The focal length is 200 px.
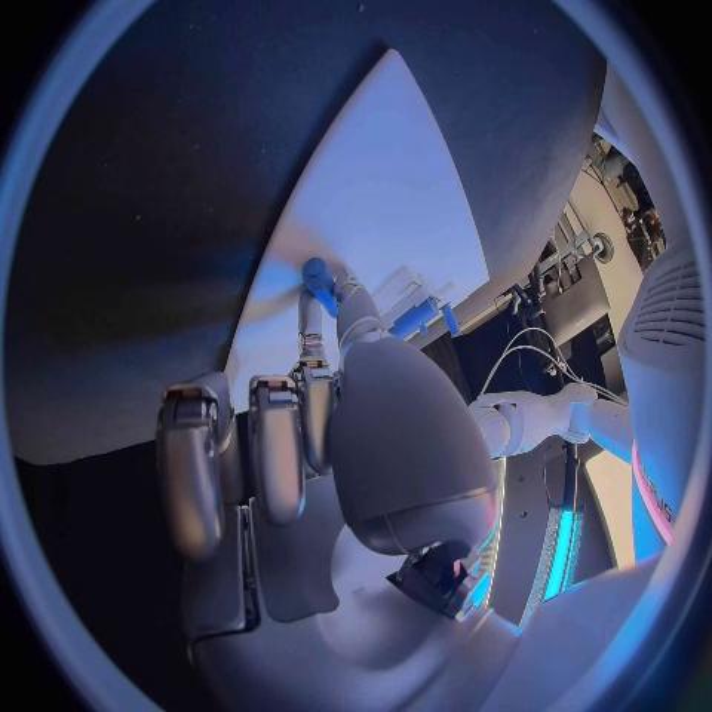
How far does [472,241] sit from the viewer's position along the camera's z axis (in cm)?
16.3

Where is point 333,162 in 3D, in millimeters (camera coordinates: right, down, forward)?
(-7, -60, 63)

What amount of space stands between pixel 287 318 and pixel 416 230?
0.11 metres

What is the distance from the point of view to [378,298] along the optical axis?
0.18 m

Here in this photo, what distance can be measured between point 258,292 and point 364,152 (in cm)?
8.2

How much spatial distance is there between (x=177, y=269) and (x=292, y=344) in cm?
12.4

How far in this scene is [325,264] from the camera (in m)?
0.11

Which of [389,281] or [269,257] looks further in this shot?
[389,281]

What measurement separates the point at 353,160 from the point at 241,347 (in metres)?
0.13

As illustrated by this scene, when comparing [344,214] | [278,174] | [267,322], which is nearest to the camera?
[278,174]

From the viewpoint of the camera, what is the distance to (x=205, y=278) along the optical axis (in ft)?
0.27

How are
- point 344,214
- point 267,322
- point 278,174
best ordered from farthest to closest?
1. point 267,322
2. point 344,214
3. point 278,174

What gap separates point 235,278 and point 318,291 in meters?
0.05

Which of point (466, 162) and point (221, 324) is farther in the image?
point (221, 324)

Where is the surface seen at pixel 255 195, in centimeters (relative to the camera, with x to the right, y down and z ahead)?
(-3.8, -5.2, 6.5)

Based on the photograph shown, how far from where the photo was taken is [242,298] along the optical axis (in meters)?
0.11

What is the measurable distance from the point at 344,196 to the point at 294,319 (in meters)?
0.09

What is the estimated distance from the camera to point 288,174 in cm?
6.4

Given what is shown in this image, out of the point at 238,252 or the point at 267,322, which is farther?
the point at 267,322

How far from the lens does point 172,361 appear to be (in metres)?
0.12

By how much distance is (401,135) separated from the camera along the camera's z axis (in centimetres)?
6.1

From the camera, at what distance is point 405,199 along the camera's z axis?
9.4 centimetres

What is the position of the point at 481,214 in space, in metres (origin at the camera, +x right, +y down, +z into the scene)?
(0.110, -0.095, 0.130)
